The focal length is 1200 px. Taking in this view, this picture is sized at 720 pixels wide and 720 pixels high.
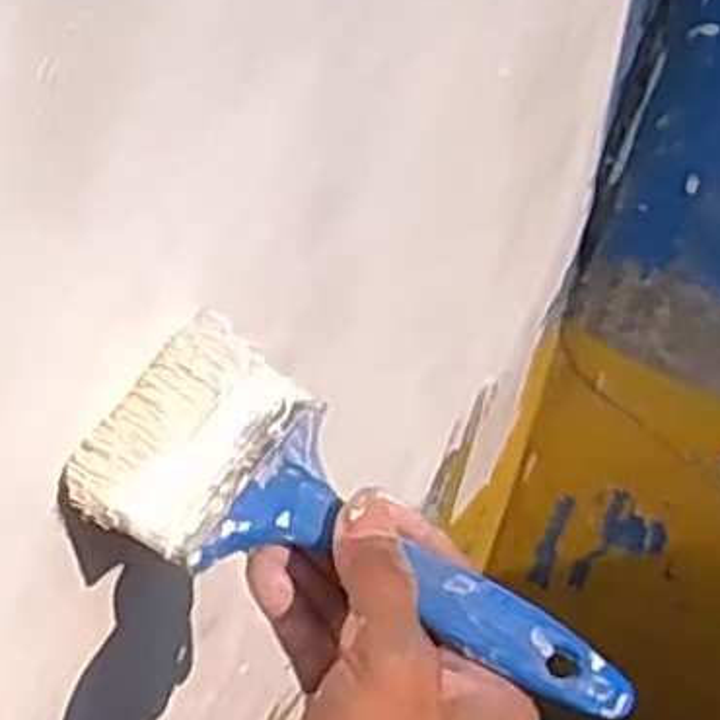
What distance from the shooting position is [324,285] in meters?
0.539

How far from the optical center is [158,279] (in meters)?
0.400

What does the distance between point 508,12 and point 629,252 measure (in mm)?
410

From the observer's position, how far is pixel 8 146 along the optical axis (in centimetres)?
30.3

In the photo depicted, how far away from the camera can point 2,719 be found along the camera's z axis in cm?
43.7

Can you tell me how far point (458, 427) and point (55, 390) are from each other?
0.553 metres

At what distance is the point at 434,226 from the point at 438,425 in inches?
9.45

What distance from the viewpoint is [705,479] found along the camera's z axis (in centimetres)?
105.7

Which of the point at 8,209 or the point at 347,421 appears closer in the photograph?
the point at 8,209

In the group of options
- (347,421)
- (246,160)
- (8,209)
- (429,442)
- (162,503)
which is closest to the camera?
(8,209)

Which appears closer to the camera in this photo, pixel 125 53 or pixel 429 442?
pixel 125 53

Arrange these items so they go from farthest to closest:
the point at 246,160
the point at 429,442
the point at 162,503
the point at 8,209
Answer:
the point at 429,442, the point at 246,160, the point at 162,503, the point at 8,209

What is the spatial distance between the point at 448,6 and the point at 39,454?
0.271m

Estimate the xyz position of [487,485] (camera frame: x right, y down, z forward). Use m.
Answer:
(0.113, 0.113, 1.081)

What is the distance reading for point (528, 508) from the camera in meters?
1.205

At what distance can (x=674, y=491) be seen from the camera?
3.552 ft

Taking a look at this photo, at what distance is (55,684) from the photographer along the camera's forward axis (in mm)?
464

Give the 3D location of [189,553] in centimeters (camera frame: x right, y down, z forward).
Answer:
(-5.4, 6.1, 37.3)

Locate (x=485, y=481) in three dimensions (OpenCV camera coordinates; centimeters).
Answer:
(11.2, 11.0, 108.0)

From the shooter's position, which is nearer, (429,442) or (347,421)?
(347,421)

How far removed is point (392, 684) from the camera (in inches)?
12.74

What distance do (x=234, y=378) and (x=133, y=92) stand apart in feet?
0.342

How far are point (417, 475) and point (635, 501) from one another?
13.20 inches
